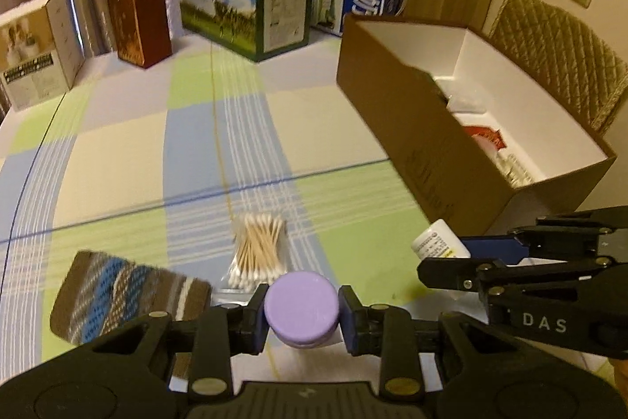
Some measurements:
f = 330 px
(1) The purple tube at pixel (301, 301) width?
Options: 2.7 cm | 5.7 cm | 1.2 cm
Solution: 2.7 cm
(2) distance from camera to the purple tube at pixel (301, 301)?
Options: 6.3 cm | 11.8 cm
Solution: 11.8 cm
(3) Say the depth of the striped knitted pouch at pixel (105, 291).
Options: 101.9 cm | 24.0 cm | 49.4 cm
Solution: 24.0 cm
